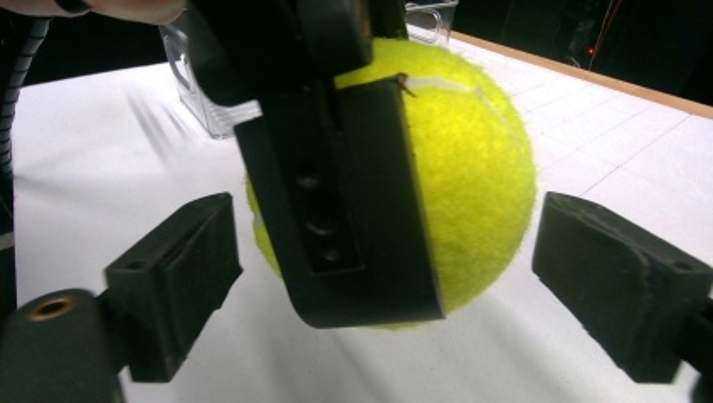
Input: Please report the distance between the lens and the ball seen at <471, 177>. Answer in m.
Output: Close to 0.053 metres.
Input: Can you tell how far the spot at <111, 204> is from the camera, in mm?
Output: Roughly 212 millimetres from the viewpoint.
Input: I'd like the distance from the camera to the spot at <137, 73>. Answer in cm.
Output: 37.1 centimetres.
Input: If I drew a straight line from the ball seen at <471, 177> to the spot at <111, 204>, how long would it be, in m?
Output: Close to 0.225 metres.
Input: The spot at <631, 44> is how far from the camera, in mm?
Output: 1402 millimetres from the camera.
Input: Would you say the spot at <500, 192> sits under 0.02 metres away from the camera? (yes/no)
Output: no
